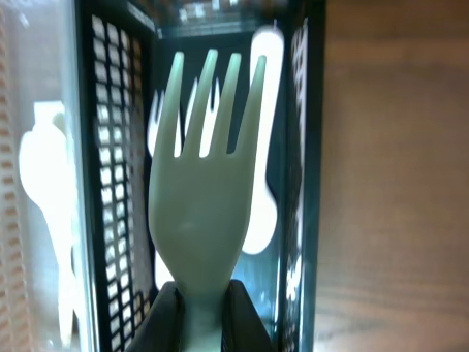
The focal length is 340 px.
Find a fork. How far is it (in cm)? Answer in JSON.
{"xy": [199, 186], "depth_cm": 8.4}
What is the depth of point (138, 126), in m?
0.241
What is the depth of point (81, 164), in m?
0.181
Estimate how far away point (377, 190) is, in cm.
23.4
